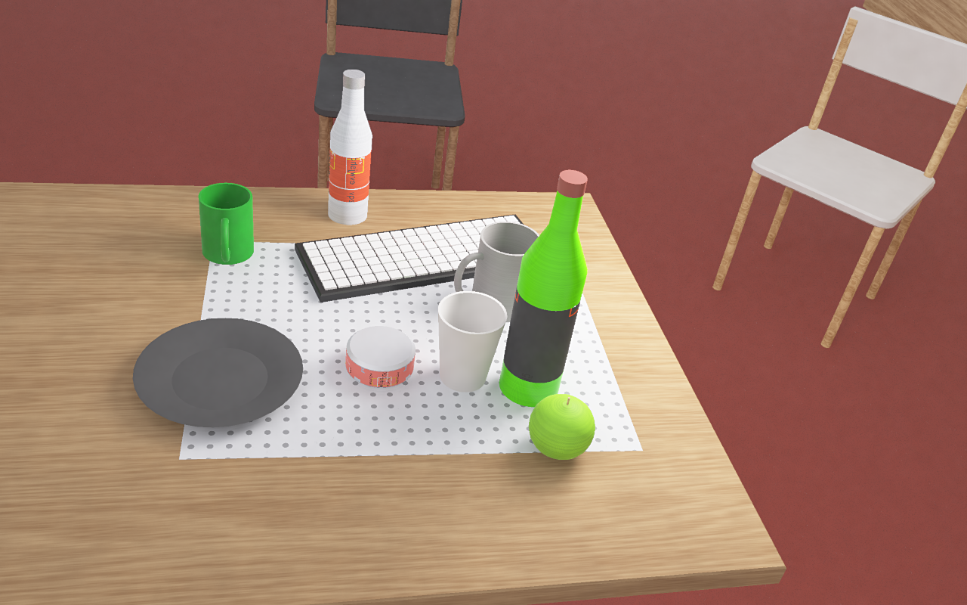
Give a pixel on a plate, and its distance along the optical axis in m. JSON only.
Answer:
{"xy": [217, 372], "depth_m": 1.088}

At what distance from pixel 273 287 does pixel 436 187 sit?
203.0 centimetres

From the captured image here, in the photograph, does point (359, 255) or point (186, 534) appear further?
point (359, 255)

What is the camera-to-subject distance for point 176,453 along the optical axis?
986 mm

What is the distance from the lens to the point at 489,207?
4.861 feet

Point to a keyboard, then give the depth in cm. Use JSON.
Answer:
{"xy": [391, 259], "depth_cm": 130.0}

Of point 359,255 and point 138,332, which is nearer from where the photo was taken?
point 138,332

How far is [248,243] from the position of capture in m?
1.27

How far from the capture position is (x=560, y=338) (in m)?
1.06

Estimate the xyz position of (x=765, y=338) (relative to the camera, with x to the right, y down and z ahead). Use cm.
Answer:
(85.9, 10.9, 277.0)

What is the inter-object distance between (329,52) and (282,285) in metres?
1.83

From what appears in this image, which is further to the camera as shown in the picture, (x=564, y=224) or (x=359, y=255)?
(x=359, y=255)

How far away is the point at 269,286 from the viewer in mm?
1239

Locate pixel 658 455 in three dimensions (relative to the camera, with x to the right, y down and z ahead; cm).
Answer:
(20.7, 18.1, 107.8)

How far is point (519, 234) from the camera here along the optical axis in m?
1.25

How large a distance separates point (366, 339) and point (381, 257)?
20.8cm

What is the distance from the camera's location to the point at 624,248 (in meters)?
3.08

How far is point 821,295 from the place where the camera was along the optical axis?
300.2cm

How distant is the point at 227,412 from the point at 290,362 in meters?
0.10
